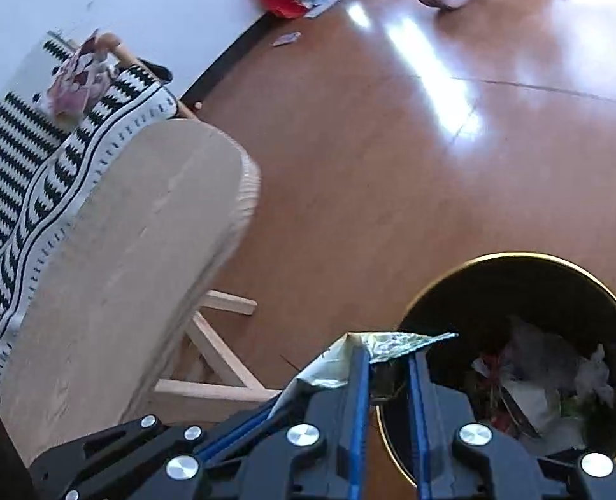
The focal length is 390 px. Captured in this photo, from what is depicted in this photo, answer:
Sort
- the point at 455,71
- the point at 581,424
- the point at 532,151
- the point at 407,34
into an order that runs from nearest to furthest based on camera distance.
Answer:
the point at 581,424 → the point at 532,151 → the point at 455,71 → the point at 407,34

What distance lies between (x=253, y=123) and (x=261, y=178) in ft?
1.126

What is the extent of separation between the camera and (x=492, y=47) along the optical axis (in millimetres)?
889

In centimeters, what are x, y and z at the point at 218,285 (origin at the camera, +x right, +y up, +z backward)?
(-24.0, -9.0, -101.3)

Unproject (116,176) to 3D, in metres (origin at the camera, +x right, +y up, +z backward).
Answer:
(-0.312, 0.117, -0.567)

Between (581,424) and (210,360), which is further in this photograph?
(210,360)

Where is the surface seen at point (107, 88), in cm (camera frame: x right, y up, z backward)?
(-73.9, 56.4, -117.0)

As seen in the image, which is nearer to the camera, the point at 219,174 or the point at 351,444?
the point at 351,444

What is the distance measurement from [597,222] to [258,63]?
1.718 meters

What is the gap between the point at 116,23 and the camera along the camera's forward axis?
1530 mm

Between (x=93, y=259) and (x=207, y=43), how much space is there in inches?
72.52

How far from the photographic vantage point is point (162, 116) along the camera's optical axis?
114.8 cm

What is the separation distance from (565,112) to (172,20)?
6.181ft

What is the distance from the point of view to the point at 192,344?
59.0 centimetres

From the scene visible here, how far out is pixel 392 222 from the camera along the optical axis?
769 mm

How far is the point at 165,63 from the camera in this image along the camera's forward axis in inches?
70.04

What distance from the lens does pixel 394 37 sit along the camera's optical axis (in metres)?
1.193

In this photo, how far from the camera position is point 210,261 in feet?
0.912

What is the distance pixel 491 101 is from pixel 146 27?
1721 millimetres

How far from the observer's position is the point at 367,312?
2.290ft

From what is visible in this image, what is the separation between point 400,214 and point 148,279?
564mm

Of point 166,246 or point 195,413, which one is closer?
point 166,246

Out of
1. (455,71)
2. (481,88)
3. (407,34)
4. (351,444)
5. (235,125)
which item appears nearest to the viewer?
(351,444)
